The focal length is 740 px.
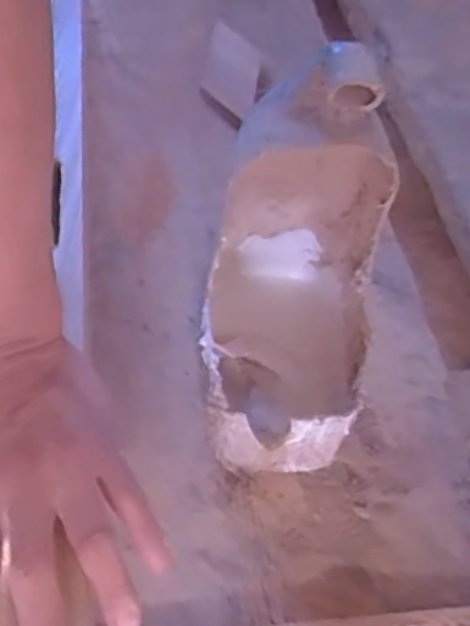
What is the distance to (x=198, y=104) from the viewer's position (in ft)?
2.338

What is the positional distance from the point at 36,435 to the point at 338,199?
26.8 centimetres

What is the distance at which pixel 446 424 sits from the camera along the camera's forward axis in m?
0.536

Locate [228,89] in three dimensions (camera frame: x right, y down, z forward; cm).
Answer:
(-0.9, -21.3, 72.5)

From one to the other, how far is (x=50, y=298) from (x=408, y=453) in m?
0.270

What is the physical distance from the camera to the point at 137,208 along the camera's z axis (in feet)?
2.019

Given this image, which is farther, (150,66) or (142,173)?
(150,66)

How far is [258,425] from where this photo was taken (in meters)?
0.384

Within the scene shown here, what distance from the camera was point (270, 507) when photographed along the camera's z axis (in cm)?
46.9

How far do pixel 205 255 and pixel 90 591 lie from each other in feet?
0.972

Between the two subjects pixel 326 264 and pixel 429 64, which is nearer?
pixel 326 264

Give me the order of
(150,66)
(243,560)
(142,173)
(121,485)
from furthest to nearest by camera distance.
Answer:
(150,66)
(142,173)
(243,560)
(121,485)

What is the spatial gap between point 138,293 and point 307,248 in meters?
0.131

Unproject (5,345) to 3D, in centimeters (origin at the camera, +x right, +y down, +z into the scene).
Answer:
(-11.6, 1.7, 35.8)

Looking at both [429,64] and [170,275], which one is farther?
[429,64]

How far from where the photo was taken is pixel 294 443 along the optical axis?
44.4 centimetres

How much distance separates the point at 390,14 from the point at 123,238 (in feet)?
1.568

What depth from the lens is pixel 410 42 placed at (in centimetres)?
84.0

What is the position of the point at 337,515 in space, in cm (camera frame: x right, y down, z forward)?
(6.3, 12.8, 46.8)

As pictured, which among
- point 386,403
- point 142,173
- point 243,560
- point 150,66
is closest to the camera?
point 243,560

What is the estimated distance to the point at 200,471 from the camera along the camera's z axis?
476mm

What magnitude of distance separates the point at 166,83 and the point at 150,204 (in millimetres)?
177

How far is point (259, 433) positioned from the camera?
382 millimetres
